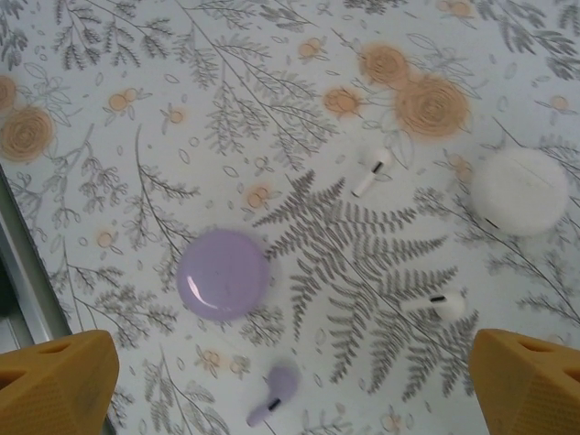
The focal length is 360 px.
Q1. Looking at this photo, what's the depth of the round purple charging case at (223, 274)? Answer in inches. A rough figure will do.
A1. 8

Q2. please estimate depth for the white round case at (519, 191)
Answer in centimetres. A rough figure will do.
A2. 19

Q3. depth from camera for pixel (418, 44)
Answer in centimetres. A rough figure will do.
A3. 24

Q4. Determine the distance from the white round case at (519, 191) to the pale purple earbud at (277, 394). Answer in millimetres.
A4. 168

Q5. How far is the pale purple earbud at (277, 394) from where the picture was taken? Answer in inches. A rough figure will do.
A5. 8

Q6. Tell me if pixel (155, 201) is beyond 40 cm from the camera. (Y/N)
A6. N

